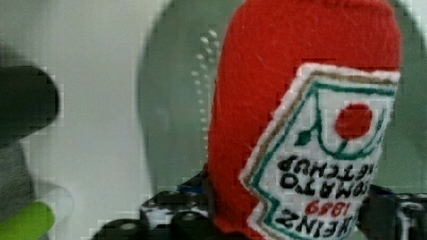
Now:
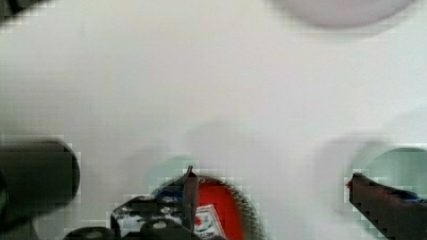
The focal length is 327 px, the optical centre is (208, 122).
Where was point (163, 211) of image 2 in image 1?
on the gripper
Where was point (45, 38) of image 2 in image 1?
out of view
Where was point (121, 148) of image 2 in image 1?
out of view
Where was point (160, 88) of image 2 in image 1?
out of view
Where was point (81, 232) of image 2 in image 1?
on the gripper
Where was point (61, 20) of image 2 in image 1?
out of view
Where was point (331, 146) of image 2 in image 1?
out of view
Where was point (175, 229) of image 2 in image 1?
on the gripper
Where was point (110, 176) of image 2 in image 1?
out of view
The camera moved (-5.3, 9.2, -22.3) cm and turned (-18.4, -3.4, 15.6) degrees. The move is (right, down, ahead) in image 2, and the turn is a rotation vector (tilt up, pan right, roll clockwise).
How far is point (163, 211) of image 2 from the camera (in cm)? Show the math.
Same point in image 1: it moves with the camera, so can't triangulate
Depth ≈ 11.8 cm
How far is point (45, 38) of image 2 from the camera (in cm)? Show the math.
Same point in image 1: out of view, so can't triangulate
Depth ≈ 42.7 cm
